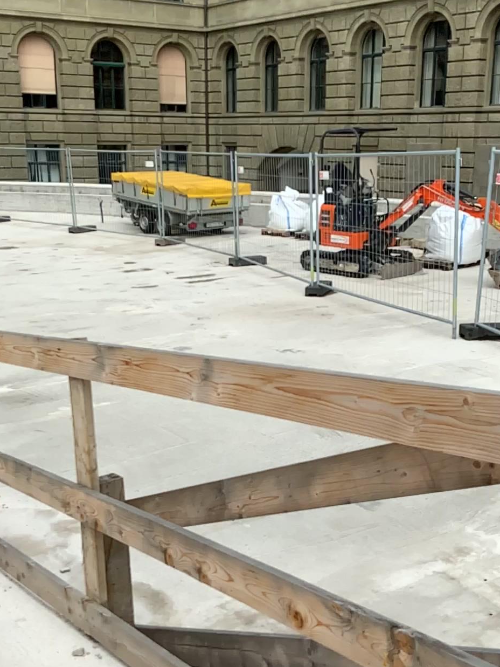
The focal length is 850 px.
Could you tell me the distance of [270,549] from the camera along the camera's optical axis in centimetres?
472

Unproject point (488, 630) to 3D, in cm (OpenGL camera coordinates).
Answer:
(111, -138, -387)

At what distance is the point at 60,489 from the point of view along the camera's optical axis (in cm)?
301

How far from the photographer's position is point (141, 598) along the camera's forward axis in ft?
13.7

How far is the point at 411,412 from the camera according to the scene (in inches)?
62.6

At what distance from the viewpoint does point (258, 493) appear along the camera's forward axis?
233cm

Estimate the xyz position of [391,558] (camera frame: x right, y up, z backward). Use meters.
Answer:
(0.76, -1.21, -4.52)

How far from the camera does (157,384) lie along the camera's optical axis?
235cm

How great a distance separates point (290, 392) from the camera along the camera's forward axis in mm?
1883

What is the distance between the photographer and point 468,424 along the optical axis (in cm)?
148

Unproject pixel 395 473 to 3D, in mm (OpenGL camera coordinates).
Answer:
(324, -311, -1879)

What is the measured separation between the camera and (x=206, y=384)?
2.14 m
